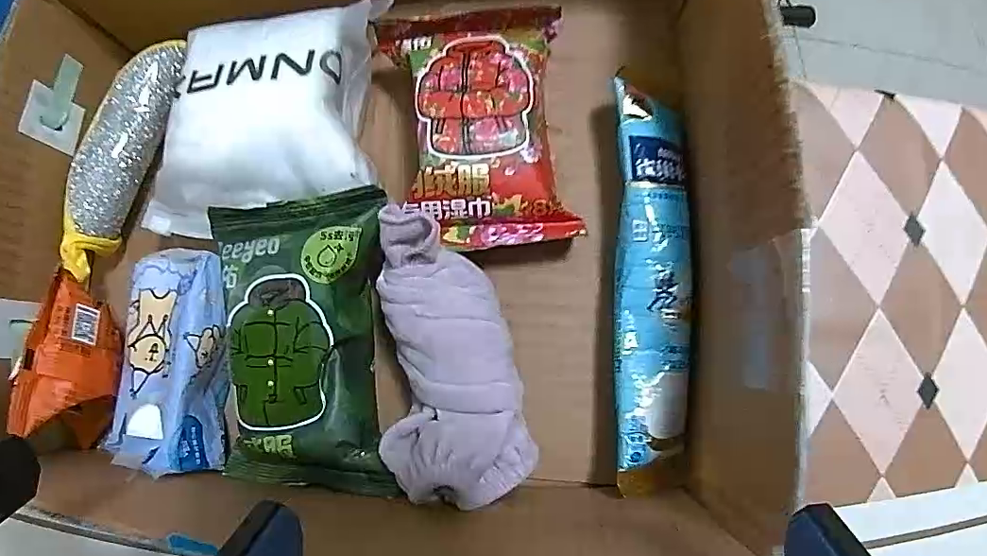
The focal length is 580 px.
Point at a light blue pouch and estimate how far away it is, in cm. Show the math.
Location: (653, 264)
Endpoints: (615, 282), (692, 282)
Apparent size = 692 − 615 = 77 px
True size ≈ 2.9 cm
Depth = focal length × true size / apparent size = 580 × 2.9 / 77 = 21.8 cm
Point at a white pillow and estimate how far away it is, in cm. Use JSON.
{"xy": [264, 118], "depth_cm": 19.5}
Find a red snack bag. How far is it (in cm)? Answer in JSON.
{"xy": [485, 182], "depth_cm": 21.2}
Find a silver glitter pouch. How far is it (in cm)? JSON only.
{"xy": [108, 169], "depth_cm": 21.7}
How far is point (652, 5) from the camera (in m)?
0.246
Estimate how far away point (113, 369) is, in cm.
21.8
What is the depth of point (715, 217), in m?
0.201
